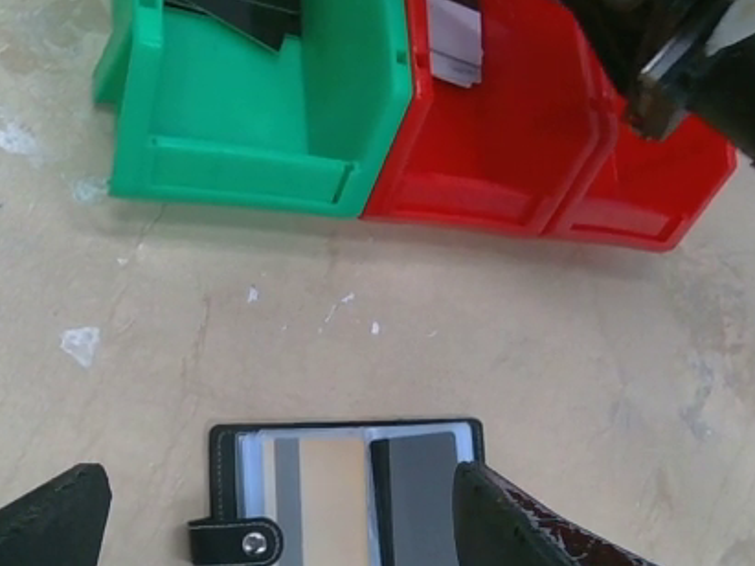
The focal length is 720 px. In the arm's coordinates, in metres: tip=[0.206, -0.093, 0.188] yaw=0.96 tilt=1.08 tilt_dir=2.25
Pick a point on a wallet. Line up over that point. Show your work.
Wallet: pixel (327, 541)
Where the gripper would land: (98, 483)
Error right in the picture ~ 0.107 m
Error up in the picture ~ -0.028 m
Picture right, in the arm's axes = (cos(yaw), sin(yaw)) = (cos(0.96), sin(0.96)) = (0.574, 0.819)
Picture up, in the arm's axes = (-sin(yaw), cos(yaw)) = (-0.819, 0.574)
Move = error right * picture right + error up * picture up = 0.107 * (0.574, 0.819) + (-0.028) * (-0.819, 0.574) = (0.084, 0.072) m
New position = tip + move = (0.206, -0.093) + (0.084, 0.072) = (0.290, -0.021) m
Distance to move = sqrt(0.084**2 + 0.072**2) = 0.111 m
Lined up to begin with (within 0.02 m)? 0.111 >= 0.02, so no
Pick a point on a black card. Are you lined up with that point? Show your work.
Black card: pixel (412, 467)
Where the gripper would land: (98, 483)
Error right in the picture ~ 0.156 m
Error up in the picture ~ 0.008 m
Picture right, in the arm's axes = (cos(yaw), sin(yaw)) = (cos(0.96), sin(0.96)) = (0.574, 0.819)
Picture up, in the arm's axes = (-sin(yaw), cos(yaw)) = (-0.819, 0.574)
Move = error right * picture right + error up * picture up = 0.156 * (0.574, 0.819) + 0.008 * (-0.819, 0.574) = (0.083, 0.132) m
New position = tip + move = (0.206, -0.093) + (0.083, 0.132) = (0.289, 0.039) m
Distance to move = sqrt(0.083**2 + 0.132**2) = 0.156 m
Lined up (within 0.02 m)? 0.156 >= 0.02, so no
